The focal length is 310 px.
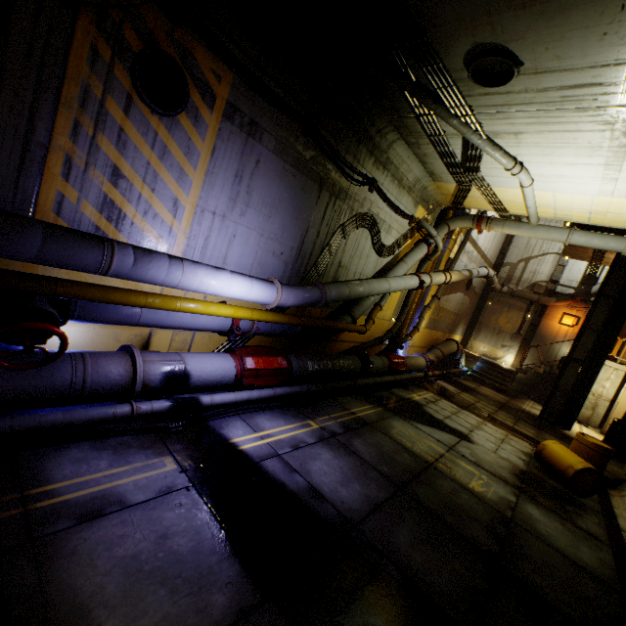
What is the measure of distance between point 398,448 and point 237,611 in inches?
183

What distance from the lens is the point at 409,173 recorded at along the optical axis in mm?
10266

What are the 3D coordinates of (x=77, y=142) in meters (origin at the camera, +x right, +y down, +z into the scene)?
(-3.19, -2.31, 4.24)

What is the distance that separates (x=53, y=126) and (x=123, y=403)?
12.3 feet

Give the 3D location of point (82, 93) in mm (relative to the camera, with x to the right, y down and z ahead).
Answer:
(-3027, -2886, 4113)

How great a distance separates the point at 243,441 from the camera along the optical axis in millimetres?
4992

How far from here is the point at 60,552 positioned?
8.68 ft

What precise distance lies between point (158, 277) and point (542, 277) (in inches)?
923

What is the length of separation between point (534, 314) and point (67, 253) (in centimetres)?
2388

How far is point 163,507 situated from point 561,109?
8.76 m

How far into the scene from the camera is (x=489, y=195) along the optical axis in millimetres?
9984

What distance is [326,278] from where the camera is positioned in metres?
9.10

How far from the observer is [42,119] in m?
3.93

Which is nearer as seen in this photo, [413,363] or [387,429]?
[387,429]

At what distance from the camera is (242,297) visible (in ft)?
18.6

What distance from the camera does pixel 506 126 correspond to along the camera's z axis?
6699 mm

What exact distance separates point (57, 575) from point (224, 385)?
3.57 meters

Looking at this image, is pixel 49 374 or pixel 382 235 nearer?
pixel 49 374

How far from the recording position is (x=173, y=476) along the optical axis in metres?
3.83

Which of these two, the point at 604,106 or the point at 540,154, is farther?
the point at 540,154

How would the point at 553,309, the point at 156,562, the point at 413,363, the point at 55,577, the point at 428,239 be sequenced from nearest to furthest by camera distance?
the point at 55,577
the point at 156,562
the point at 428,239
the point at 413,363
the point at 553,309

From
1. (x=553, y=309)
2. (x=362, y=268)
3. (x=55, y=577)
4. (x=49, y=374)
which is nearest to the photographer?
(x=55, y=577)

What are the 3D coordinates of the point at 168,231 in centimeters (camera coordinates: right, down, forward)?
(-253, -143, 549)
